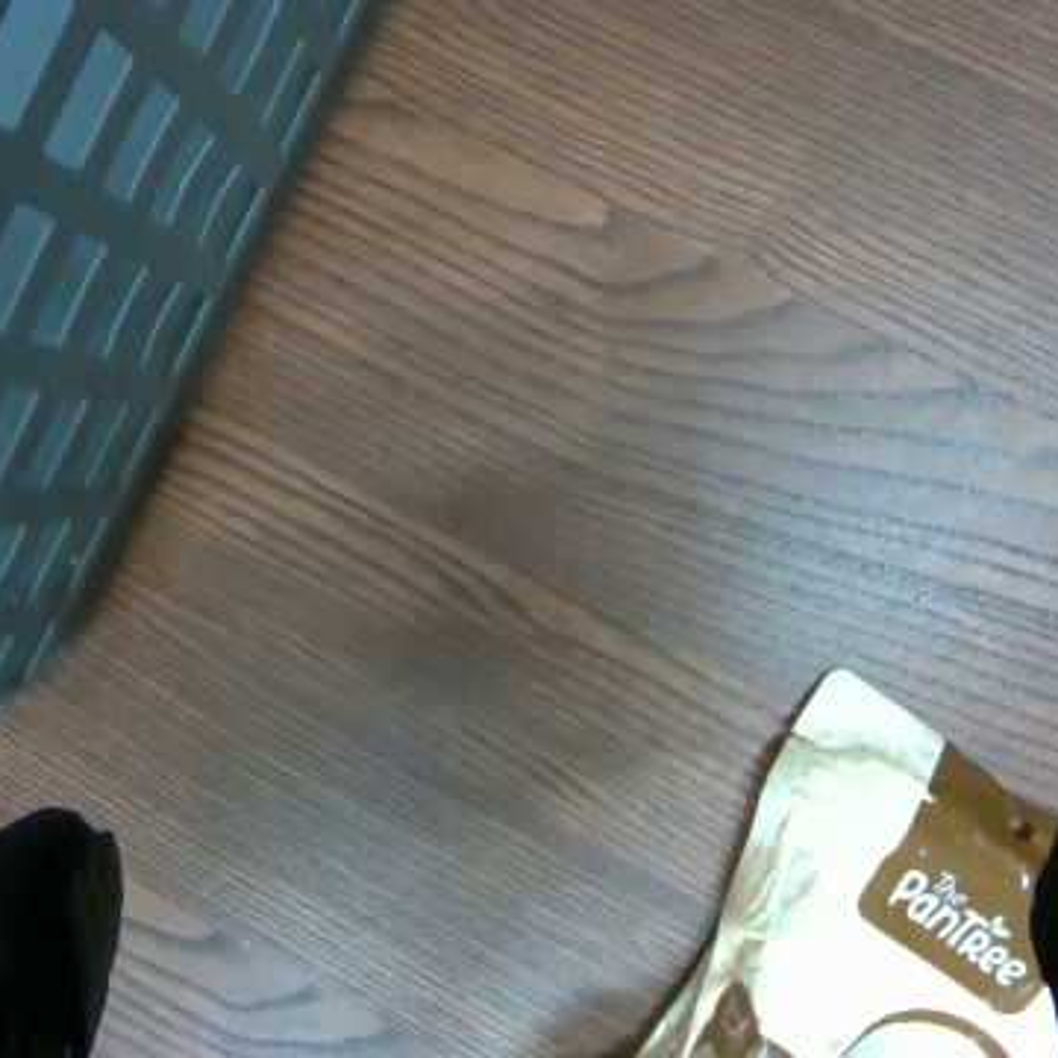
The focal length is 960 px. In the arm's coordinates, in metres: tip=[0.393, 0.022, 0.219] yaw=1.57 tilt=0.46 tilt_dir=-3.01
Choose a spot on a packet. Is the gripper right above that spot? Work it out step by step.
Packet: at (871, 965)
Where the gripper would land: (602, 634)
Error right in the image ≈ 0.085 m
Error up in the image ≈ -0.100 m
Image right, in the arm's axes = (cos(yaw), sin(yaw)) = (cos(1.57), sin(1.57)) = (0.001, 1.000)
Image up, in the arm's axes = (-sin(yaw), cos(yaw)) = (-1.000, 0.001)
Move = error right × image right + error up × image up = 0.085 × (0.001, 1.000) + (-0.100) × (-1.000, 0.001) = (0.100, 0.085) m
New position = tip + move = (0.393, 0.022) + (0.100, 0.085) = (0.493, 0.107) m
Length of the move = √(0.100² + 0.085²) = 0.131 m
Lined up (within 0.02 m)? 0.131 ≥ 0.02, so no
